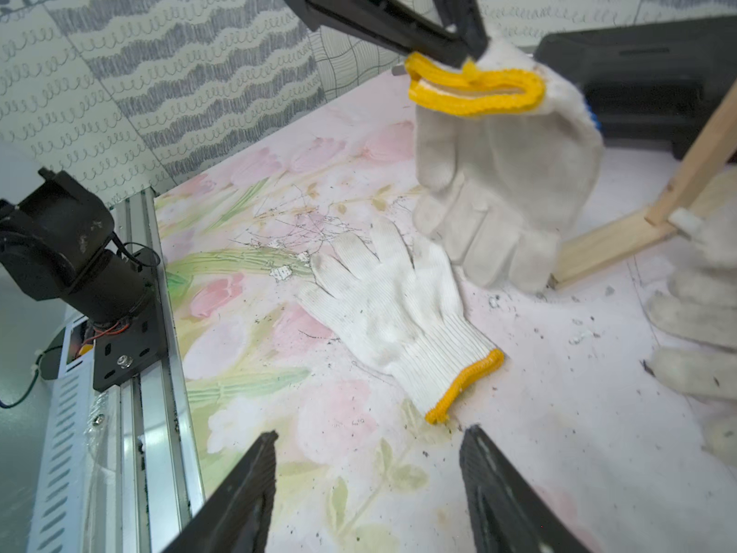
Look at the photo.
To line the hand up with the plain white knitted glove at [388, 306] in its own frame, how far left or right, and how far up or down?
Right 1.8 centimetres; down 6.5 centimetres.

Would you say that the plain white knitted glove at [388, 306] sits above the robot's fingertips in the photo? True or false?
True.

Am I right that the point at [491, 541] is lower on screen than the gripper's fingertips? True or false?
True.

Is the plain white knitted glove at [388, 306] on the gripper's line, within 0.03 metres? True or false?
False.

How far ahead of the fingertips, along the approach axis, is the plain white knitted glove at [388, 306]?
Around 17.6 centimetres.

